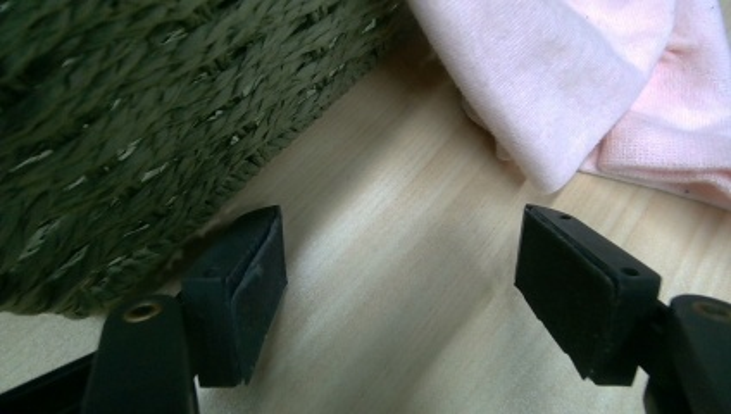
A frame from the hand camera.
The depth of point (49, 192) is 6 centimetres.
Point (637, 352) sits 7 centimetres from the camera.
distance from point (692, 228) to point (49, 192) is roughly 18 centimetres
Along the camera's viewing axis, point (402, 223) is 12 centimetres out.
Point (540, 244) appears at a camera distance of 9 centimetres.
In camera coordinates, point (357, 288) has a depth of 11 centimetres.
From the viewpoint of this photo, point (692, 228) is 13 centimetres away.
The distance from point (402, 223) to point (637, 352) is 7 centimetres.
